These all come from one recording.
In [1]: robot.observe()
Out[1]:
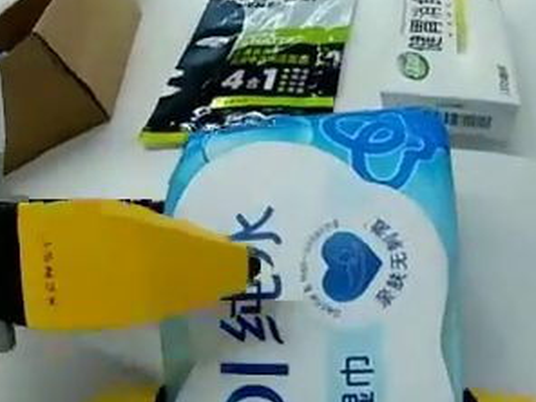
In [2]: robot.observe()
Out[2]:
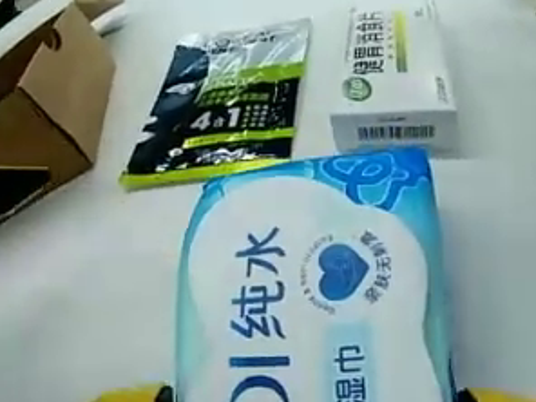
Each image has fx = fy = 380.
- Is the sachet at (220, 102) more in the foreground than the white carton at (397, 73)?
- Nope
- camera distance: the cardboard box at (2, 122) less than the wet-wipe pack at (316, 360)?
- Nope
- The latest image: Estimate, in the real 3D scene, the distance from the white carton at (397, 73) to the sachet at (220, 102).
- 12.2 cm
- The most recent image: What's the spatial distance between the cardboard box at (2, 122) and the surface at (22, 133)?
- 1.9 cm
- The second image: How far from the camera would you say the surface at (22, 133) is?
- 23.9 cm
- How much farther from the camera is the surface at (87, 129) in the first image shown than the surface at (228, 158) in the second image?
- 3.8 cm
